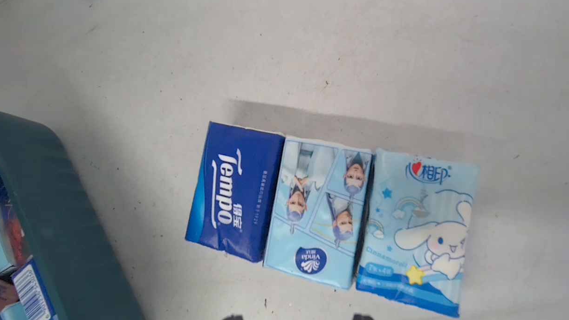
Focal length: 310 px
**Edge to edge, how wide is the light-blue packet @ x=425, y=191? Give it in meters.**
0.048 m.

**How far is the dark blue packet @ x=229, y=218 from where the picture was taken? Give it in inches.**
7.4 in.

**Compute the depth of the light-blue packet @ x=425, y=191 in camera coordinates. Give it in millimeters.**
159 mm.

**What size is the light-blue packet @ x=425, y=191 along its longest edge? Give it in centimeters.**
7.0 cm.

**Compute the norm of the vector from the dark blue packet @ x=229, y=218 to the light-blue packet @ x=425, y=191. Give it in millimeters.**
111 mm.

